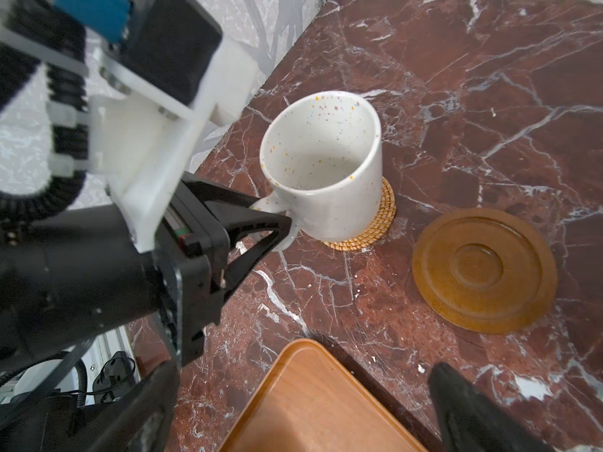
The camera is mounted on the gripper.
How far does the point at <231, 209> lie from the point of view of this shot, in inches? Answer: I'd estimate 5.8 inches.
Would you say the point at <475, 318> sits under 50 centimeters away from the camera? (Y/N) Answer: Y.
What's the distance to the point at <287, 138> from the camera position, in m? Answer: 0.216 meters or so.
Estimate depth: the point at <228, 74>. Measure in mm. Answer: It's about 104 millimeters away.
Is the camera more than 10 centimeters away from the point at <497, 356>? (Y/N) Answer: Y.
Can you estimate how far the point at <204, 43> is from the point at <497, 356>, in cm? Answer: Approximately 28.6 centimeters.
